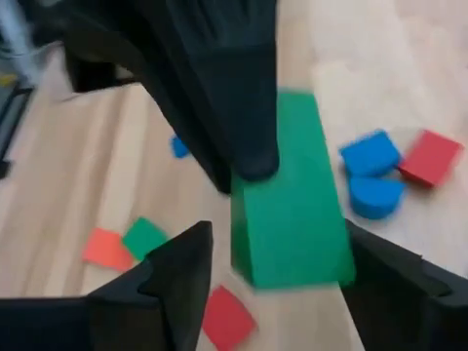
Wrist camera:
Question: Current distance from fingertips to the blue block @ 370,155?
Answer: 0.159 metres

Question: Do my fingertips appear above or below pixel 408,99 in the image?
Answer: Below

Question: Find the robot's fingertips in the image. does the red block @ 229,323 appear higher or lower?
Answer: Lower

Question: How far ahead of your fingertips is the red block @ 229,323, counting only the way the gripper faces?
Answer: 0.074 metres

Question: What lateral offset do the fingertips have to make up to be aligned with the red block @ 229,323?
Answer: Left by 0.023 metres

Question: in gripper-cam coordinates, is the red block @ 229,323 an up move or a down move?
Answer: Down

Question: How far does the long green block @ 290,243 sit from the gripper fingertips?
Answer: 0.029 metres

